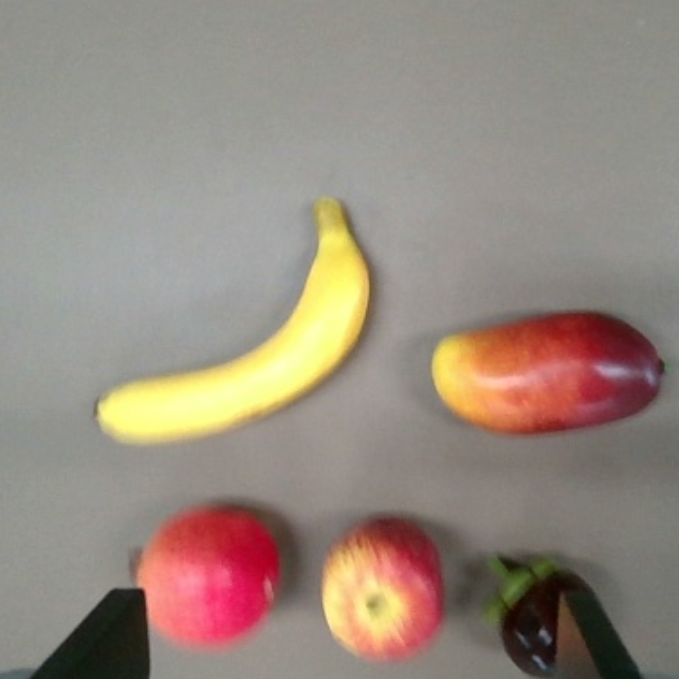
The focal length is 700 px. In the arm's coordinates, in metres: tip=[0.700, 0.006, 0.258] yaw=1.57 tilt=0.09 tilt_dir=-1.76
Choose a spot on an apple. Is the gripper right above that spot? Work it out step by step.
Apple: pixel (384, 568)
Where the gripper would land: (418, 435)
Offset right in the picture: about -0.016 m
Offset up in the picture: about -0.061 m
Picture right, in the arm's axes = (cos(yaw), sin(yaw)) = (cos(1.57), sin(1.57)) = (0.001, 1.000)
Picture up, in the arm's axes = (-sin(yaw), cos(yaw)) = (-1.000, 0.001)
Move = offset right * picture right + offset up * picture up = -0.016 * (0.001, 1.000) + (-0.061) * (-1.000, 0.001) = (0.061, -0.016) m
Target = tip + move = (0.700, 0.006) + (0.061, -0.016) = (0.761, -0.010) m
Distance to move = sqrt(0.061^2 + (-0.016)^2) = 0.063 m
Lined up (within 0.02 m)? 0.063 >= 0.02, so no
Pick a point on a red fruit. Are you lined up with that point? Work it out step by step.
Red fruit: pixel (208, 564)
Where the gripper would land: (418, 435)
Offset right in the picture: about -0.112 m
Offset up in the picture: about -0.059 m
Picture right, in the arm's axes = (cos(yaw), sin(yaw)) = (cos(1.57), sin(1.57)) = (0.001, 1.000)
Picture up, in the arm's axes = (-sin(yaw), cos(yaw)) = (-1.000, 0.001)
Move = offset right * picture right + offset up * picture up = -0.112 * (0.001, 1.000) + (-0.059) * (-1.000, 0.001) = (0.059, -0.112) m
Target = tip + move = (0.700, 0.006) + (0.059, -0.112) = (0.759, -0.106) m
Distance to move = sqrt(0.059^2 + (-0.112)^2) = 0.127 m
Lined up (within 0.02 m)? 0.127 >= 0.02, so no
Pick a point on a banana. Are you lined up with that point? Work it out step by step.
Banana: pixel (213, 400)
Where the gripper would land: (418, 435)
Offset right in the picture: about -0.115 m
Offset up in the picture: about 0.027 m
Picture right, in the arm's axes = (cos(yaw), sin(yaw)) = (cos(1.57), sin(1.57)) = (0.001, 1.000)
Picture up, in the arm's axes = (-sin(yaw), cos(yaw)) = (-1.000, 0.001)
Move = offset right * picture right + offset up * picture up = -0.115 * (0.001, 1.000) + 0.027 * (-1.000, 0.001) = (-0.027, -0.115) m
Target = tip + move = (0.700, 0.006) + (-0.027, -0.115) = (0.673, -0.109) m
Distance to move = sqrt((-0.027)^2 + (-0.115)^2) = 0.118 m
Lined up (within 0.02 m)? 0.118 >= 0.02, so no
